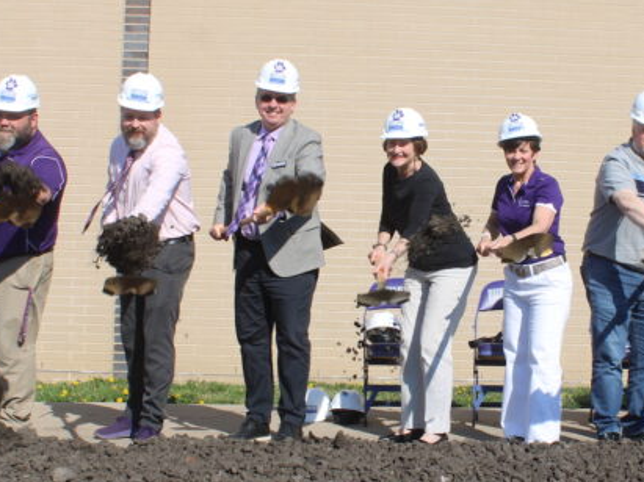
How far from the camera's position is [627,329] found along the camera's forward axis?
703cm

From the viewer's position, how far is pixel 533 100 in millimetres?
11290

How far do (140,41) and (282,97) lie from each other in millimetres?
4810

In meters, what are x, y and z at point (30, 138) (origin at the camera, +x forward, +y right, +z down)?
(7.13, -1.60, -0.56)

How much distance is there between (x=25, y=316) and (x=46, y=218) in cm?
55

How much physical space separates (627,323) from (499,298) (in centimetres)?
151

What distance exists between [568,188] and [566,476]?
19.4ft

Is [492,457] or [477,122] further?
[477,122]

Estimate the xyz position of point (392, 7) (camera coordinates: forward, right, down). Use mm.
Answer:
(11350, 634, -2095)

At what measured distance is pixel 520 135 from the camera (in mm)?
6844

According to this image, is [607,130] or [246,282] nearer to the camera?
[246,282]

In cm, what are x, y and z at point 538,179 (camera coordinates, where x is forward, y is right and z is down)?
(698, 120, -34)

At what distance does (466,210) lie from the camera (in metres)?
11.2

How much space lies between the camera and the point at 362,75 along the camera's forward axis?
37.2 feet

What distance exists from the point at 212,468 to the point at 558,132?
21.1ft

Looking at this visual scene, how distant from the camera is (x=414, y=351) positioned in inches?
276

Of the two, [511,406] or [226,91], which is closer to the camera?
[511,406]

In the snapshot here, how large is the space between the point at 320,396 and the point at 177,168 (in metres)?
1.99

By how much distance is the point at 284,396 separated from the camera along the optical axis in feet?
22.9

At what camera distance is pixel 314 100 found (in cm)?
1135

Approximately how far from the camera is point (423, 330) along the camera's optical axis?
6931mm
